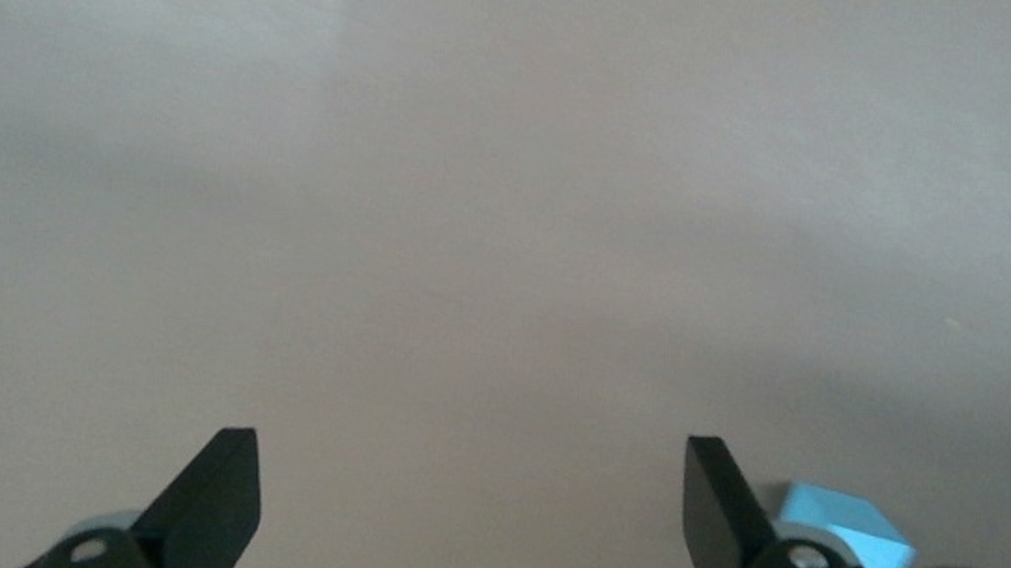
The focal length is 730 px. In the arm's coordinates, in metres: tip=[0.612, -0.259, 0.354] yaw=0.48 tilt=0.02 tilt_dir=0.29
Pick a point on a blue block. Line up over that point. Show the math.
Blue block: at (834, 522)
Spot straight below the gripper: (495, 244)
Error right in the image ~ 0.231 m
Error up in the image ~ -0.195 m
Image right, in the arm's axes = (cos(yaw), sin(yaw)) = (cos(0.48), sin(0.48)) = (0.887, 0.462)
Image up, in the arm's axes = (-sin(yaw), cos(yaw)) = (-0.462, 0.887)
Move = error right * image right + error up * image up = 0.231 * (0.887, 0.462) + (-0.195) * (-0.462, 0.887) = (0.295, -0.066) m
New position = tip + move = (0.612, -0.259) + (0.295, -0.066) = (0.907, -0.325) m
Length of the move = sqrt(0.295**2 + (-0.066)**2) = 0.302 m
Lined up to begin with (within 0.02 m)? 0.302 >= 0.02, so no
